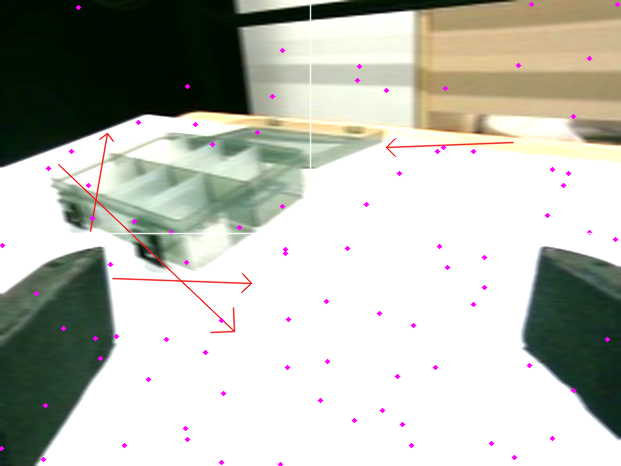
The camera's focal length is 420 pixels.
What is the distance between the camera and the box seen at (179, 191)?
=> 30.6 cm
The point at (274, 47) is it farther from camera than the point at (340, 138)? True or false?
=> true
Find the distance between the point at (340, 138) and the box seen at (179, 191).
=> 21.4 cm
